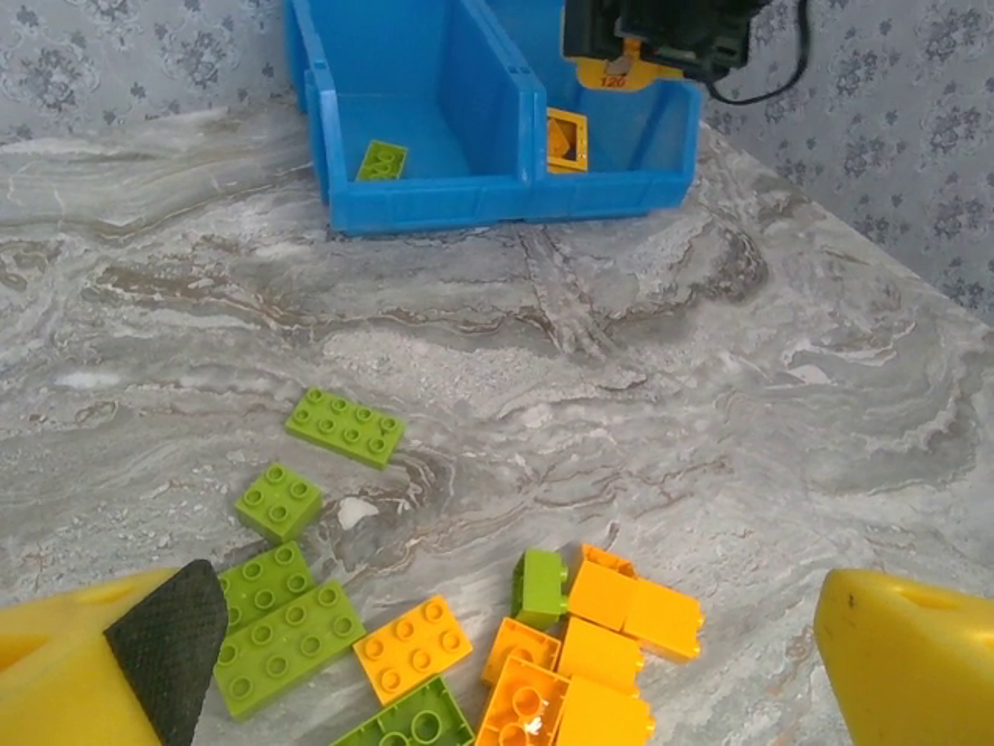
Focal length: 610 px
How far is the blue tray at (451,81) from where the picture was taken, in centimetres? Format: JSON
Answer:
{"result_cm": 57.9}
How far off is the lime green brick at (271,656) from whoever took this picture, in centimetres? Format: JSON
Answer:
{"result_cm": 26.9}
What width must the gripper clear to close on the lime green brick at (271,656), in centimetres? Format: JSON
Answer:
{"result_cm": 3.4}
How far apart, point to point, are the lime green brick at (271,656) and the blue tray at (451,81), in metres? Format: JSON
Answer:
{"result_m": 0.512}
